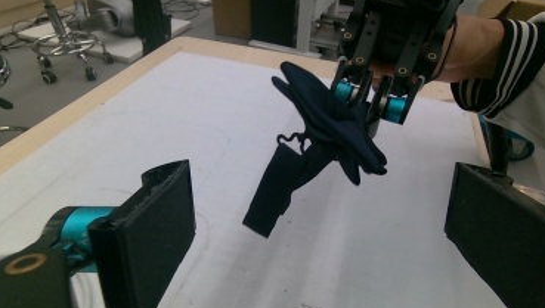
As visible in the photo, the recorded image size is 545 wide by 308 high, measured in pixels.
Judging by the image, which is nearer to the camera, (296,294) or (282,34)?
(296,294)

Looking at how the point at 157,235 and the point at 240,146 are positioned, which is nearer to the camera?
the point at 157,235

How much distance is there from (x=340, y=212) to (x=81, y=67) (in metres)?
2.046

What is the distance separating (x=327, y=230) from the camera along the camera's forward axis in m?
0.300

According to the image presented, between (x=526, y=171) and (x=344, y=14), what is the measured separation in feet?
5.916

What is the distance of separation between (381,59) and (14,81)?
211.6 cm

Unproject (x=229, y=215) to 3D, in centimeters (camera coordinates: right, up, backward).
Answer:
(-4.1, -6.0, -31.1)

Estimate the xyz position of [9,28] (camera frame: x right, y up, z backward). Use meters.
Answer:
(-1.759, 0.841, -2.251)

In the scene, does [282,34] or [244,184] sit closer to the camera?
[244,184]

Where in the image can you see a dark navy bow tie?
[330, 130]

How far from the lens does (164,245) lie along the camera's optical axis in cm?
7.9

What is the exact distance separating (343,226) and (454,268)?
10.3cm

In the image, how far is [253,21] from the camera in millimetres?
2166

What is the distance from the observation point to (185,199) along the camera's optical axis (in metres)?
0.093

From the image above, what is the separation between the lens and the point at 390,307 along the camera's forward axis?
0.245 metres

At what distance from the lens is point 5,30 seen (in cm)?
224.3

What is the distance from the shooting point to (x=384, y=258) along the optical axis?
278mm

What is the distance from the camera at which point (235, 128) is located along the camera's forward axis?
0.419m
